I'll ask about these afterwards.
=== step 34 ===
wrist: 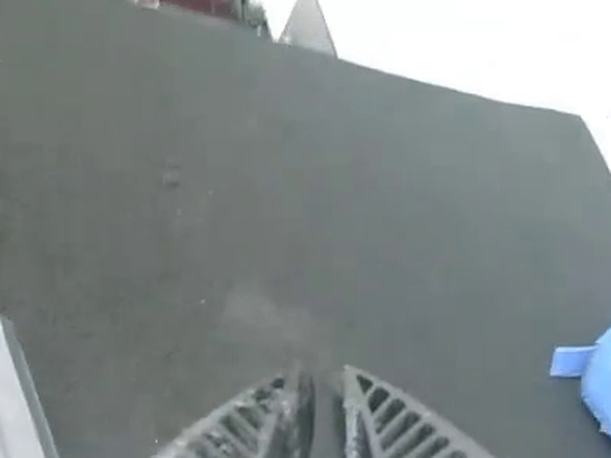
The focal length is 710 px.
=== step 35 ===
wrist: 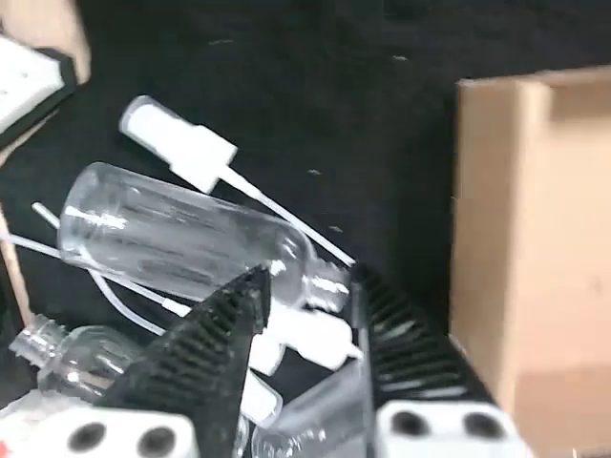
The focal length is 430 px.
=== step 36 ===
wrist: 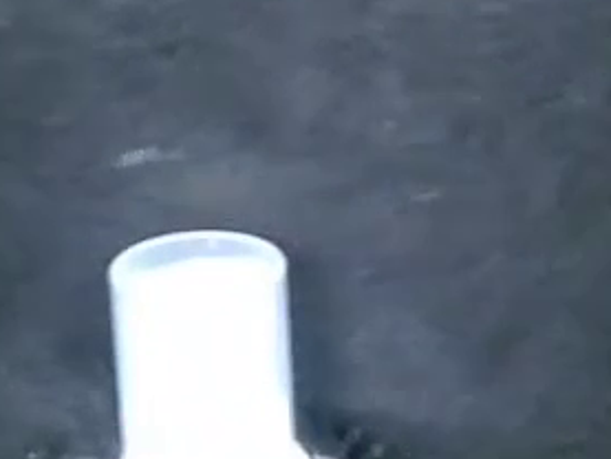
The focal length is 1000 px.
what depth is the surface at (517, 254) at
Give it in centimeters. about 11.3 centimetres
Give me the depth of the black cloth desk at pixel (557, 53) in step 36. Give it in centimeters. about 10.4 centimetres
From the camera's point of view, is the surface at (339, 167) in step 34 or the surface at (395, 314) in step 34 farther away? the surface at (339, 167) in step 34
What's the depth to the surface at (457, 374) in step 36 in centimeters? about 11.9 centimetres
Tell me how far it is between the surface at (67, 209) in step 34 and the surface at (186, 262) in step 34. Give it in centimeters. about 6.0 centimetres
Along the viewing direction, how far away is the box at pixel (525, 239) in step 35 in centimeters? about 14.6 centimetres
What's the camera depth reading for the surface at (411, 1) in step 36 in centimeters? about 10.2 centimetres
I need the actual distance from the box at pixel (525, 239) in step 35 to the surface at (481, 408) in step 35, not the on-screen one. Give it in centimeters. about 8.3 centimetres
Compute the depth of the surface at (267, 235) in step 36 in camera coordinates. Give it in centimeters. about 11.2 centimetres
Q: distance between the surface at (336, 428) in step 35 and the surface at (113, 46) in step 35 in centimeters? about 20.6 centimetres
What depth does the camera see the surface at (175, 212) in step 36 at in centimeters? about 11.1 centimetres
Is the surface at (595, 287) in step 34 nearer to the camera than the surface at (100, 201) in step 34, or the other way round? the surface at (100, 201) in step 34
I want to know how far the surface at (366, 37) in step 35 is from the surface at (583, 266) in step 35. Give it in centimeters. about 15.5 centimetres
